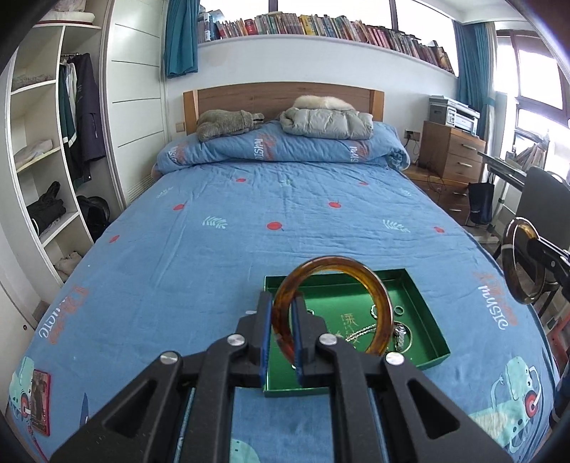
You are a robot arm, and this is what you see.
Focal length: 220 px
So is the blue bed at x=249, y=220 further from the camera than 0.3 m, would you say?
yes
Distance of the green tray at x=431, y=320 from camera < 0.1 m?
no
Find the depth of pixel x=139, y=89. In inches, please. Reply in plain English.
From where the picture was taken, pixel x=139, y=89 is about 40.0 in away.
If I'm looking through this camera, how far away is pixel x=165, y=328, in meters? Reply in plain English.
Pixel x=165, y=328 appears at a camera distance of 0.334 m.
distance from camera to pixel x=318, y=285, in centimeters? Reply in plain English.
In this image, the depth of pixel x=318, y=285 is roughly 41.9 cm.
